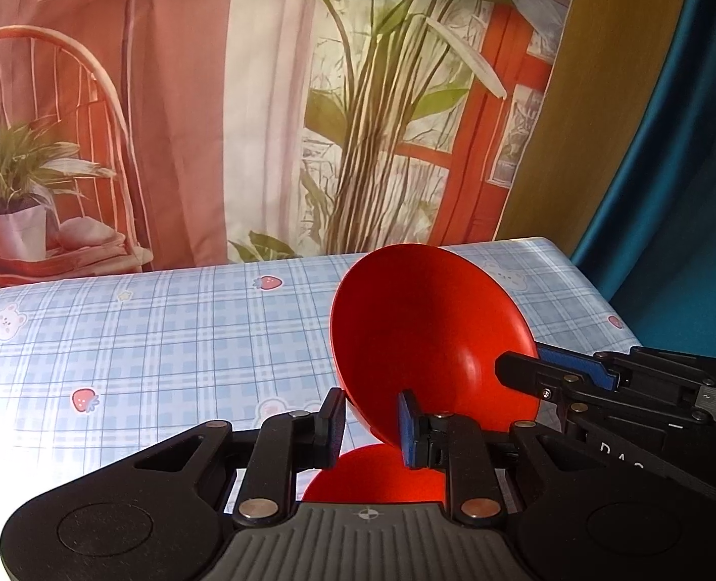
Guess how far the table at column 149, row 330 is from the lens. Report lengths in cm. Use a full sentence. By my estimate, the table at column 149, row 330 is 32.6 cm from the camera.
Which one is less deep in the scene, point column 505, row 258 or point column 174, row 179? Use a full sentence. In this photo, of point column 505, row 258 and point column 174, row 179, the one closer to the camera is point column 174, row 179.
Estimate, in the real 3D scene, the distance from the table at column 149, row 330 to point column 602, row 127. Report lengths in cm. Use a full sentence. The direct distance between the table at column 149, row 330 and point column 602, row 127 works out to 71.4 cm.
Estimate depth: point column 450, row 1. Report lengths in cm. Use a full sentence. The distance from the camera to point column 450, row 1 is 31.6 cm.
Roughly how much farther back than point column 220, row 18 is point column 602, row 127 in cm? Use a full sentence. The range offset of point column 602, row 127 beyond point column 220, row 18 is 20.7 cm.
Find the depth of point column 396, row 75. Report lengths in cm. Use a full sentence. Measured from the camera, point column 396, row 75 is 37.4 cm away.
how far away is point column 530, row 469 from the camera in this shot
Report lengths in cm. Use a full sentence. The range from the camera to point column 530, row 469 is 7.0 cm.
